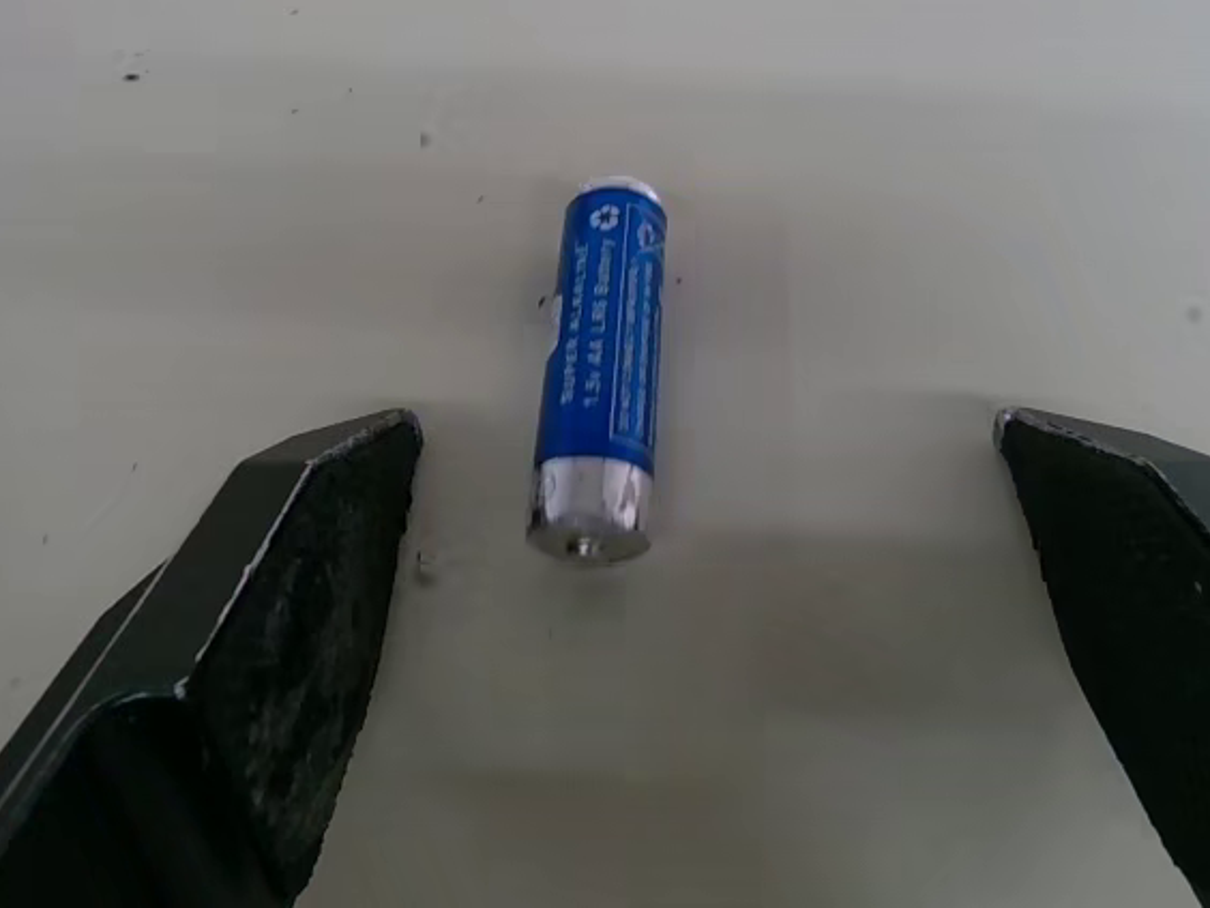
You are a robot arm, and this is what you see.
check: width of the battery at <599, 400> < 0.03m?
Yes.

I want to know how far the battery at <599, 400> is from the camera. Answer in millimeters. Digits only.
91

